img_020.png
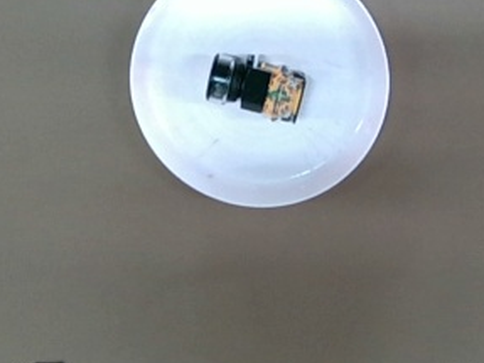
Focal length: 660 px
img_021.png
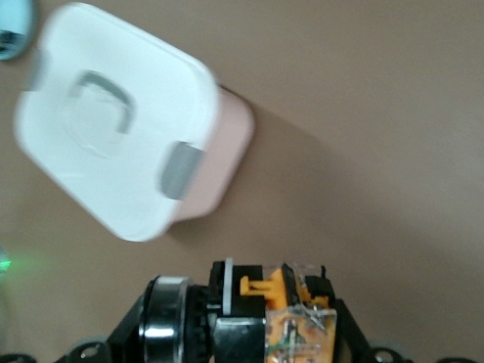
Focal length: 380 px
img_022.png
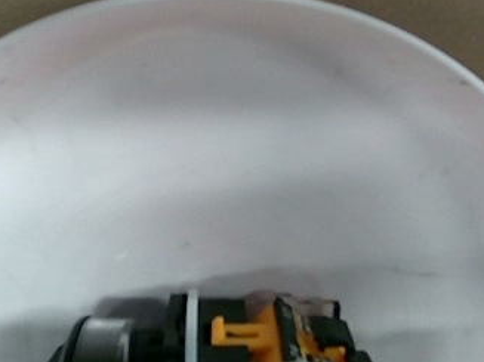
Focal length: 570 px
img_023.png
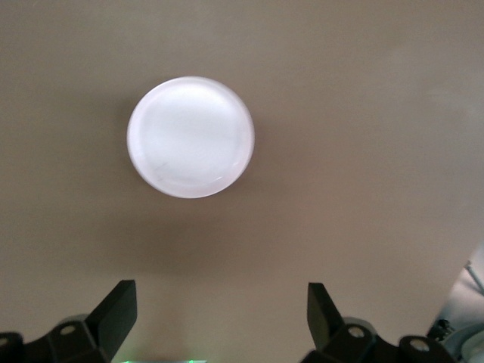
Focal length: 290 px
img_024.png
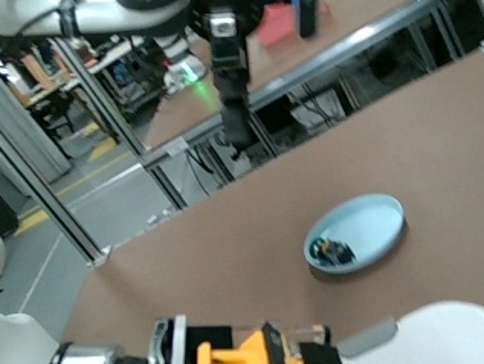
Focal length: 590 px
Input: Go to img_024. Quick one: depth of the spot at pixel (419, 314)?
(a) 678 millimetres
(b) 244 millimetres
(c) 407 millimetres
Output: a
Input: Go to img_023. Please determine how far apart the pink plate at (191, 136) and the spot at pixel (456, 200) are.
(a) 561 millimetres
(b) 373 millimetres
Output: a
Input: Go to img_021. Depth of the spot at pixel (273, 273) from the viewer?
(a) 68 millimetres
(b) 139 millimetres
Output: b
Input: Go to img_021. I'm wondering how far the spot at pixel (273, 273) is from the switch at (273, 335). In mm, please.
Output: 23 millimetres
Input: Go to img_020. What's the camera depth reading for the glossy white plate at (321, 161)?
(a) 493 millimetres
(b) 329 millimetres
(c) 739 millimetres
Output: a
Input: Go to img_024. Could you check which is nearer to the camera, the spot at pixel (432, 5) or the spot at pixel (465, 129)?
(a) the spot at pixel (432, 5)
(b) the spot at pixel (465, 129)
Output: b
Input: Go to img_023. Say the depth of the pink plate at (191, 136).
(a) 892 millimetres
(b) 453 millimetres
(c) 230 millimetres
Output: b
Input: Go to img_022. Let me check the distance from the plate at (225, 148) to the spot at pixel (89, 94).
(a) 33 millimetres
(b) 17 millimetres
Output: a
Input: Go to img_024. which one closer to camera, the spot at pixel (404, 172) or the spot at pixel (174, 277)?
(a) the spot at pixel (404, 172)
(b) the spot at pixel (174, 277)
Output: a
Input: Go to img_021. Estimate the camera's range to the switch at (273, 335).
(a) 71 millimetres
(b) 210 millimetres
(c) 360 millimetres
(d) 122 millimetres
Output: d
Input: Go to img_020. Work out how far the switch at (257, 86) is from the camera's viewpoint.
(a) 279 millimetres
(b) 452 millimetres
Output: b
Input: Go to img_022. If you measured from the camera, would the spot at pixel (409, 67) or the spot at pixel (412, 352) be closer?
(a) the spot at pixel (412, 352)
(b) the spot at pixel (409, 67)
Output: b
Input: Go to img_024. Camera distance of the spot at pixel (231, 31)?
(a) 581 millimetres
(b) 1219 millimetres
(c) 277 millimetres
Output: a
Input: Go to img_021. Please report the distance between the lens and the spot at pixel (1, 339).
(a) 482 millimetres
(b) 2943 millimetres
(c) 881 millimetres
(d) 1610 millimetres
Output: c
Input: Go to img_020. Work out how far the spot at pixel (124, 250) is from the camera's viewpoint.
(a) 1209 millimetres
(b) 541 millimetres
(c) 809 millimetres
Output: b
